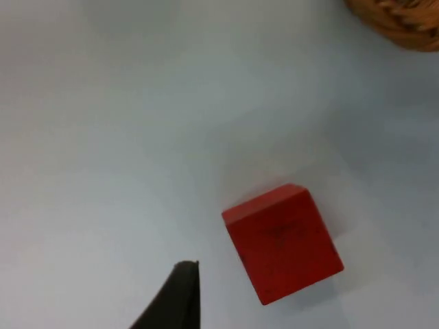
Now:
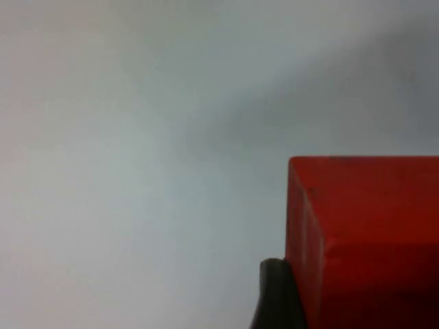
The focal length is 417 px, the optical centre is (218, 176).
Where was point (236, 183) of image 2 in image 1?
[229, 254]
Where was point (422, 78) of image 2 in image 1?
[378, 164]
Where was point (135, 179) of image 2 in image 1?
[140, 253]
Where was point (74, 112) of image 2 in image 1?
[90, 197]
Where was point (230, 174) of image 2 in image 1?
[222, 246]
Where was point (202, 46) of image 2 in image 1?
[197, 142]
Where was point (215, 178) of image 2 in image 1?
[210, 250]
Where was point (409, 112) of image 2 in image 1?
[370, 191]
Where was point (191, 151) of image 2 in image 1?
[188, 227]
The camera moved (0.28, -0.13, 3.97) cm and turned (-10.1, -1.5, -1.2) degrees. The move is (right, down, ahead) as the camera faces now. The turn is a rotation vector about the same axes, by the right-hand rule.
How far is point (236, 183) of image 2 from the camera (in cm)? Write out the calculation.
In image 1: (229, 254)
Lens distortion: small
Without the rotation = (229, 254) rotated by (10.1, 1.5, 1.2) degrees = (239, 180)
Shift in x = 239 - 236 = 3 px, too small to triangulate
Depth by eye: about 23.1 cm
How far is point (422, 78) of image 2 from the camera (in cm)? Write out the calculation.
In image 1: (378, 164)
Lens distortion: small
Without the rotation = (378, 164) rotated by (10.1, 1.5, 1.2) degrees = (395, 92)
Shift in x = 395 - 422 = -27 px
Pixels from centre = 395 - 218 = 177 px
Depth = (focal length * move right - pixels from centre * move ahead) / shift = (417 * 0.28 - 177 * 3.97) / (-27) = (116.76 - 702.69) / (-27) = -585.93 / (-27) = 21.7 cm
